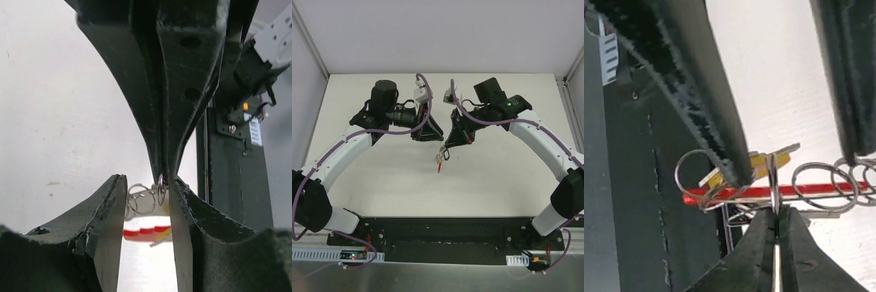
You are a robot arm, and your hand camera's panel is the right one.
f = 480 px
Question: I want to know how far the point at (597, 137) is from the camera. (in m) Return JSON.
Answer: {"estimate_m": 0.541}

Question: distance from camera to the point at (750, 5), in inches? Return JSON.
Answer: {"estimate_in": 17.5}

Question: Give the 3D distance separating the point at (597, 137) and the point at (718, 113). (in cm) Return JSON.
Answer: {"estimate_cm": 45.8}

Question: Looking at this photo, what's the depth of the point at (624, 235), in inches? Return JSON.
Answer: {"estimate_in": 19.7}

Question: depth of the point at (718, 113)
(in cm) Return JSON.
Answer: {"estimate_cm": 10.6}

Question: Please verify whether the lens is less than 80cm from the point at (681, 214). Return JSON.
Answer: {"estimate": true}

